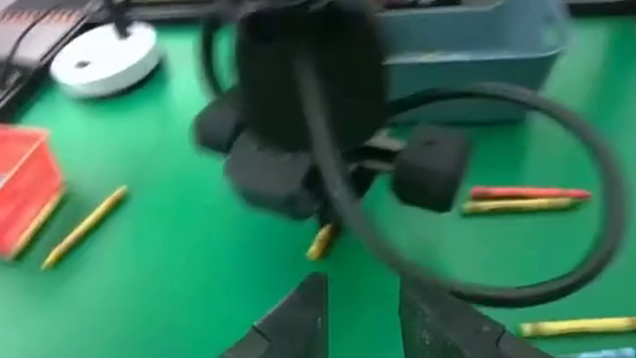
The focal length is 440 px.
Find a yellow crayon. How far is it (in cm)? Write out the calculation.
Location: (119, 193)
Edges: (42, 268), (126, 187)
Size in pixels = √((126 - 42)² + (268 - 187)²) = 117 px
Actual size ≈ 9.7 cm
Distance from the camera = focal length · actual size / size in pixels = 440 · 9.7 / 117 = 36.5 cm
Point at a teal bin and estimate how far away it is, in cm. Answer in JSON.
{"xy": [461, 45], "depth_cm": 47.7}
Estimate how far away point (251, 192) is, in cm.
23.4
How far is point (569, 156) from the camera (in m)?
0.38
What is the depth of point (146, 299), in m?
0.34
